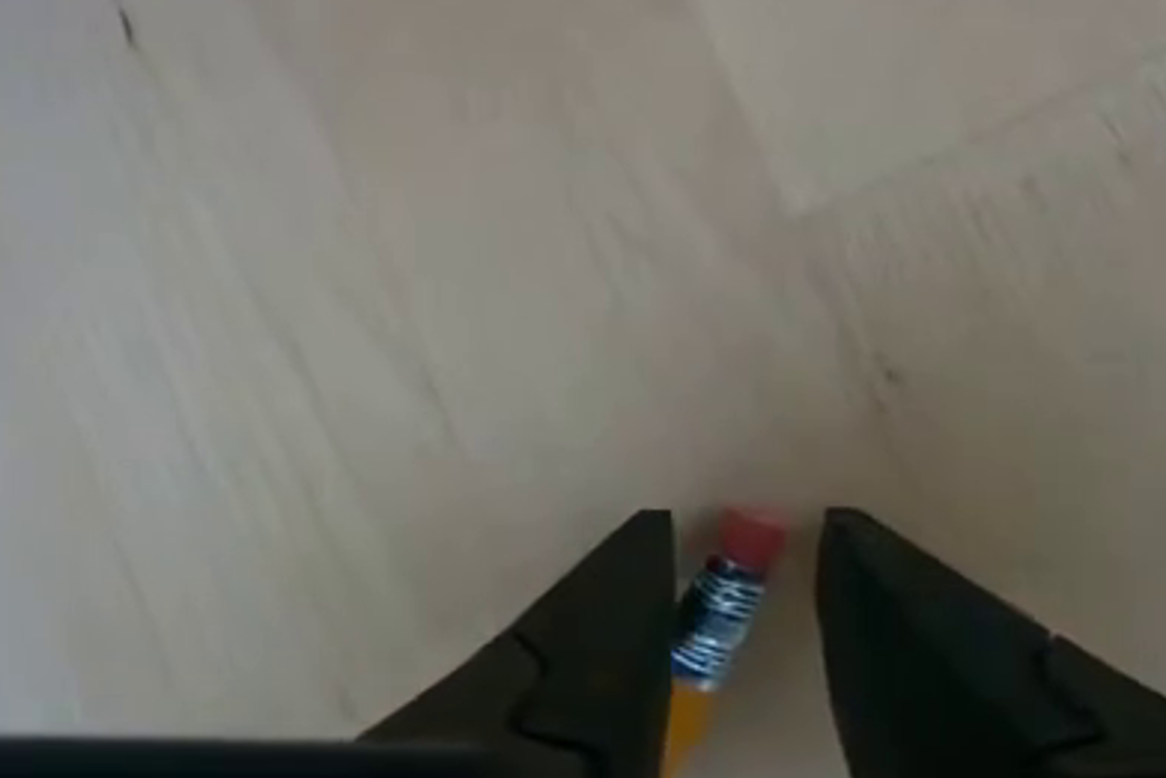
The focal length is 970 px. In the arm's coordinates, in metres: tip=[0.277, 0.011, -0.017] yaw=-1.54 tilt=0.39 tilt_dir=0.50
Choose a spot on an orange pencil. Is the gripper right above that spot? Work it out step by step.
Orange pencil: pixel (723, 597)
Spot straight below the gripper: (750, 552)
Error right in the image ~ -0.002 m
Error up in the image ~ -0.002 m
Image right, in the arm's axes = (cos(yaw), sin(yaw)) = (cos(-1.54), sin(-1.54)) = (0.031, -1.000)
Image up, in the arm's axes = (-sin(yaw), cos(yaw)) = (1.000, 0.031)
Move = error right * image right + error up * image up = -0.002 * (0.031, -1.000) + (-0.002) * (1.000, 0.031) = (-0.002, 0.002) m
New position = tip + move = (0.277, 0.011) + (-0.002, 0.002) = (0.275, 0.013) m
Length of the move = sqrt((-0.002)**2 + 0.002**2) = 0.003 m
Lined up (within 0.02 m)? 0.003 < 0.02, so yes
